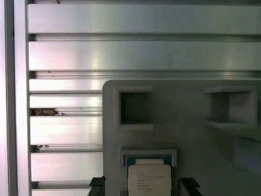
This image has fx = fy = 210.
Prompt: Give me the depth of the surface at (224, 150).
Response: 8.8 inches

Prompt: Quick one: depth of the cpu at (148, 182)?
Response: 8.1 inches

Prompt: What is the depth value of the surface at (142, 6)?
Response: 8.9 inches

